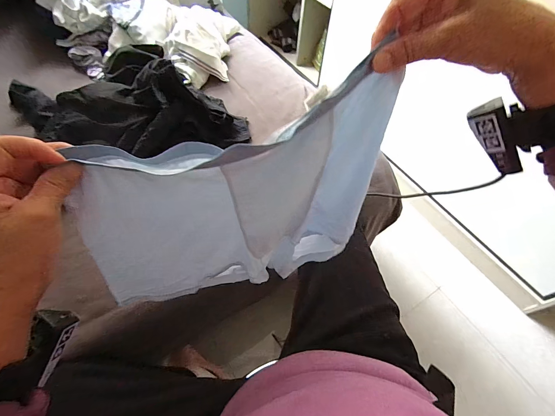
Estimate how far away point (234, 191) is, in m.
0.293
